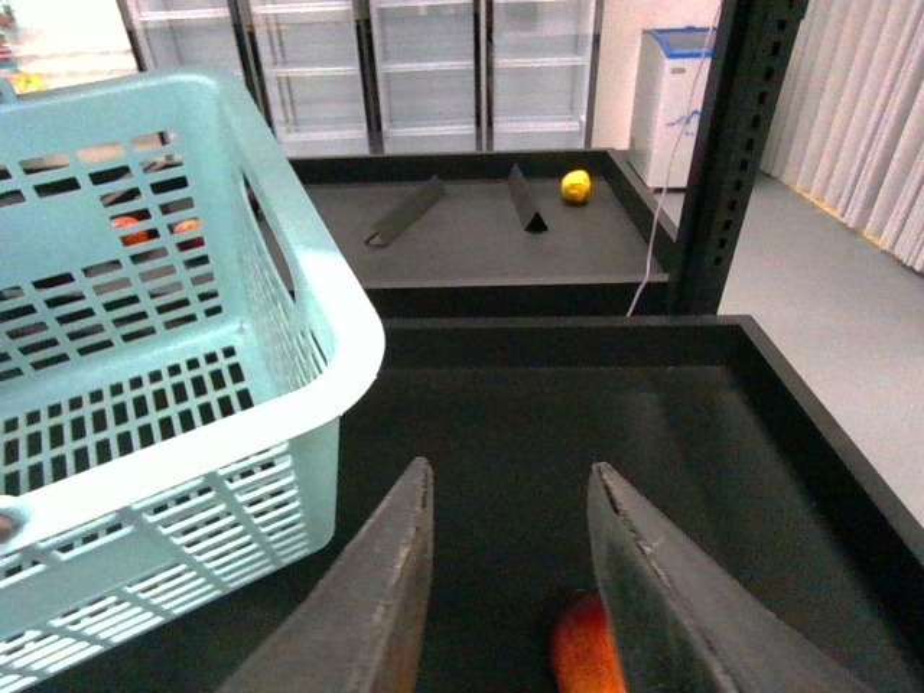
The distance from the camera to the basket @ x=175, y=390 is 416 mm.
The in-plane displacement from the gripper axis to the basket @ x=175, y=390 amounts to 217 mm left and 162 mm down.
